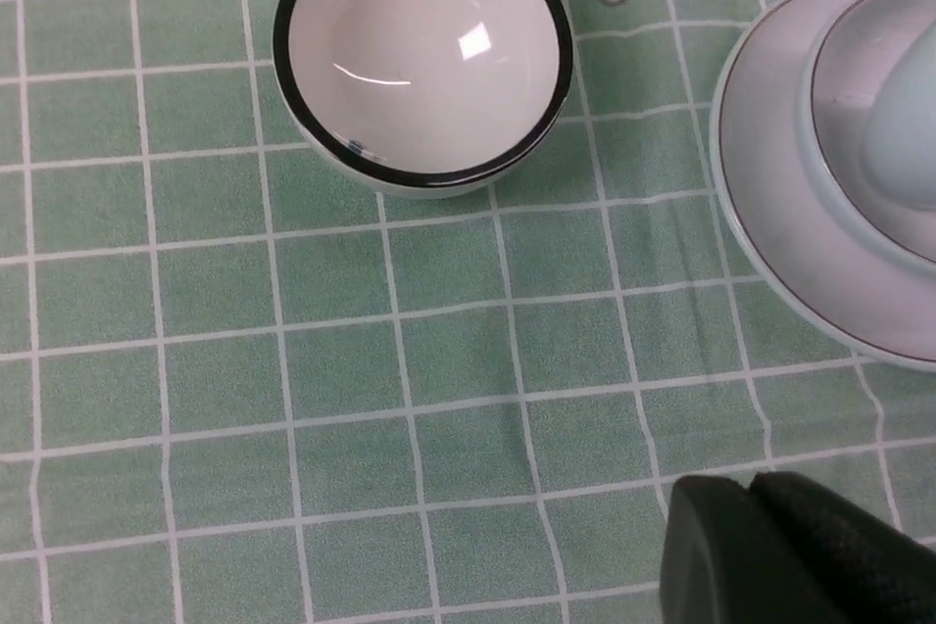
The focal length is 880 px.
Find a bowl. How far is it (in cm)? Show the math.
Pixel: (420, 38)
Edges: (275, 76), (570, 76)
Apparent size = 570 − 275 = 295 px
Physical size ≈ 11.1 cm
Depth = focal length × physical size / apparent size = 880 × 11.1 / 295 = 33.1 cm
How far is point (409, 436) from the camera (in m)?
0.353
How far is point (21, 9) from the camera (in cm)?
38.2
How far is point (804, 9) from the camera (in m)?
0.390
